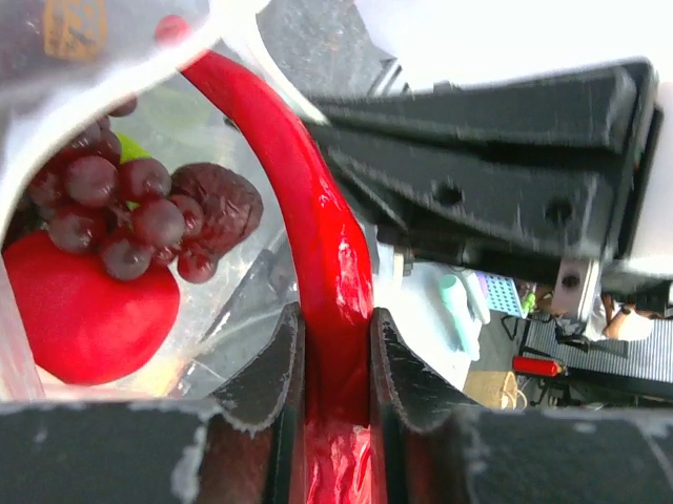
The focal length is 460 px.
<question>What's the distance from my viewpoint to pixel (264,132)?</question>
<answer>0.124m</answer>
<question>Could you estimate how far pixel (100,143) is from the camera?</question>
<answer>0.195m</answer>
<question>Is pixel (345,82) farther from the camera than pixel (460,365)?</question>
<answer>No</answer>
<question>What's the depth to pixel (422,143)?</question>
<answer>0.148m</answer>
